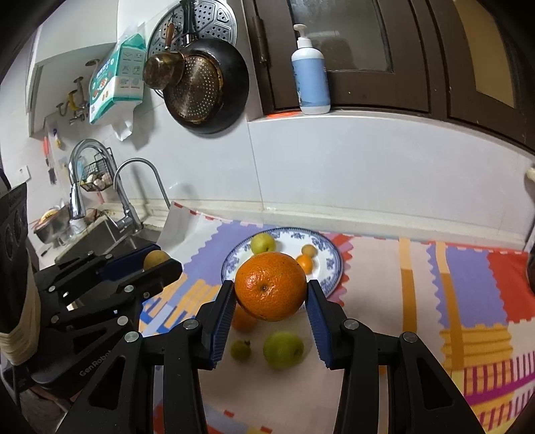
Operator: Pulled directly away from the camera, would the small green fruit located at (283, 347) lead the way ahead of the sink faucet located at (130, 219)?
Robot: No
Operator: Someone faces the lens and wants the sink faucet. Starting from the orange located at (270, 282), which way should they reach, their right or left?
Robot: Right
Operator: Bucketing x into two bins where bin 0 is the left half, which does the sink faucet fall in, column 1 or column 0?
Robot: Column 0
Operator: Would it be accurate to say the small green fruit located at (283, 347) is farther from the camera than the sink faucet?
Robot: No
